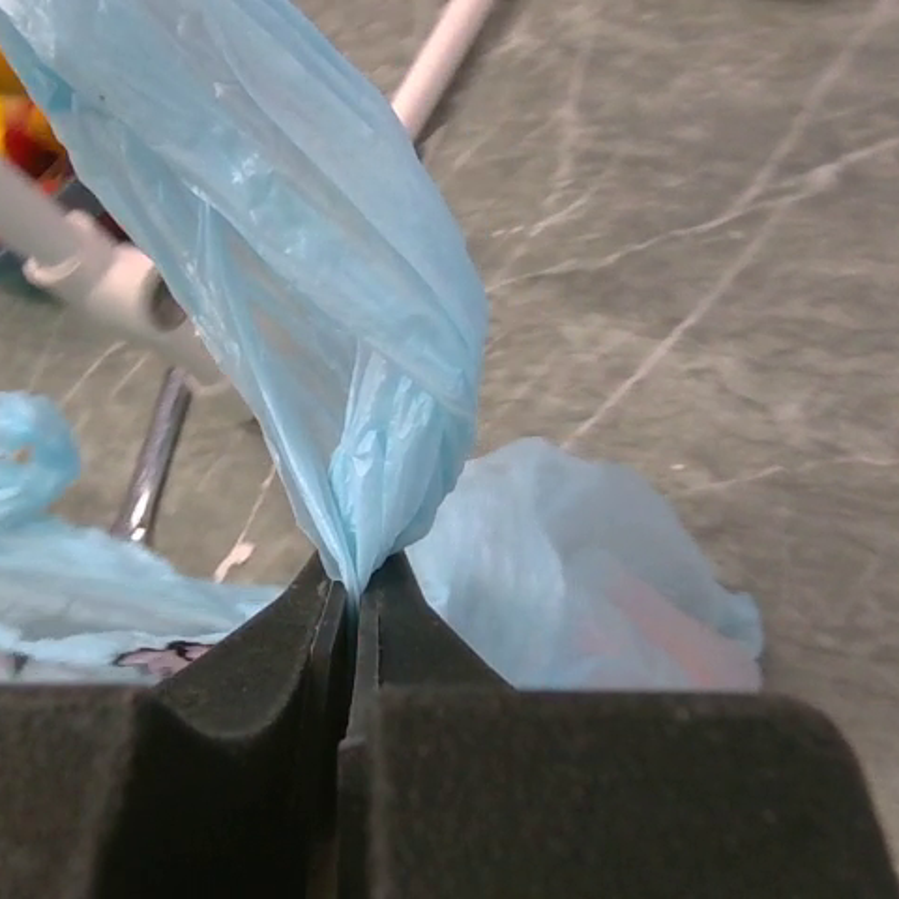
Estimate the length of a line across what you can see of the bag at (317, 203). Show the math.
Actual size ≈ 3.8 cm
Edges: (176, 293), (409, 146)
Apparent size = √((409 − 176)² + (293 − 146)²) = 275 px
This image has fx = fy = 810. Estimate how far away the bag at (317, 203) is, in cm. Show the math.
Depth = focal length × actual size / apparent size = 810 × 3.8 / 275 = 11.2 cm
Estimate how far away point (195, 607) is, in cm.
25.7
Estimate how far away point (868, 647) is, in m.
0.345
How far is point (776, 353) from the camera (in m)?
0.404
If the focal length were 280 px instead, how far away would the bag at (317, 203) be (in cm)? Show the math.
Depth = focal length × actual size / apparent size = 280 × 3.8 / 275 = 3.9 cm
